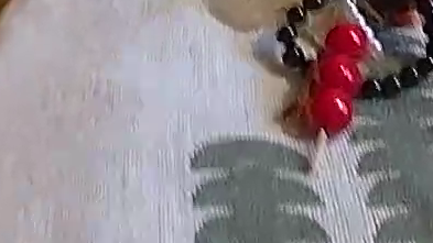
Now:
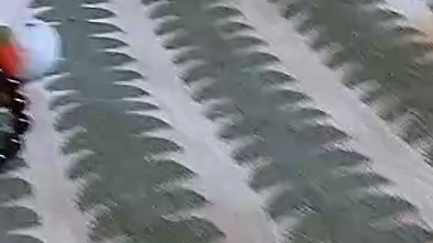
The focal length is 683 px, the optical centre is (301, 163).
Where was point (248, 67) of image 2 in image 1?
out of view
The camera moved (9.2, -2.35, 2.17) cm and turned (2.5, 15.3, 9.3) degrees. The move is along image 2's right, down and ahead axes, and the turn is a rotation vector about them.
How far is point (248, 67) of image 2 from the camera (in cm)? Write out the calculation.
Same point in image 1: out of view, so can't triangulate
Estimated depth ≈ 31.4 cm
